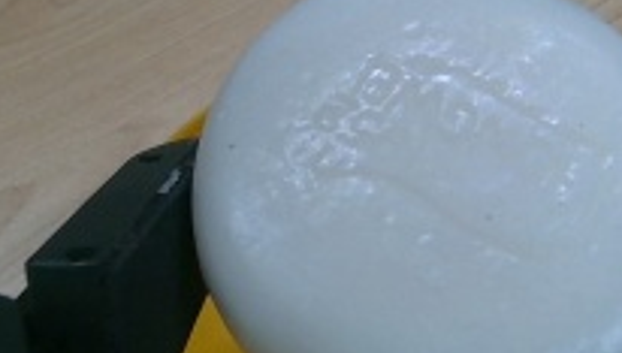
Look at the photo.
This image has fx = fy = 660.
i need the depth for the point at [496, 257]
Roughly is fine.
About 7 centimeters from the camera.
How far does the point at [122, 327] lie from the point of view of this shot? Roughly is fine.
I'd say 7 centimeters.
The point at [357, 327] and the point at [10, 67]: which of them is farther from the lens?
My answer is the point at [10, 67].
